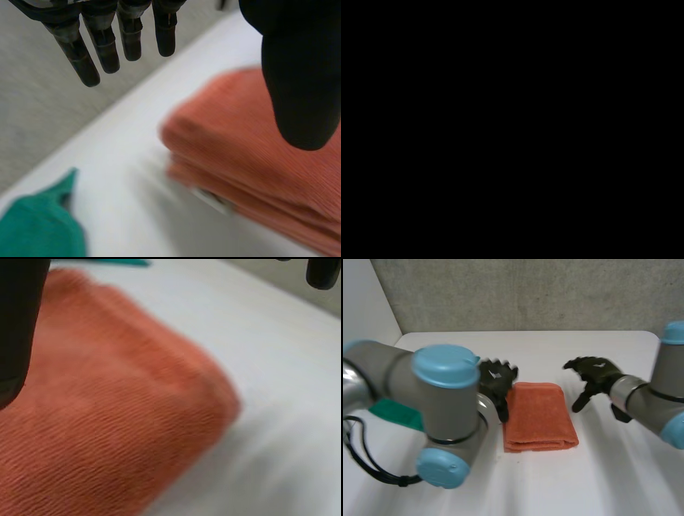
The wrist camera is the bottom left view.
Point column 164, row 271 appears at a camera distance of 56 cm.
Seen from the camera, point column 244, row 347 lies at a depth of 40 cm.
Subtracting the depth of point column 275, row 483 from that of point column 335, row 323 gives 34 cm.
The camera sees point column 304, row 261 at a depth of 62 cm.
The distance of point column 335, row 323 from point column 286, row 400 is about 32 cm.
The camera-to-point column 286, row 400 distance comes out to 33 cm.
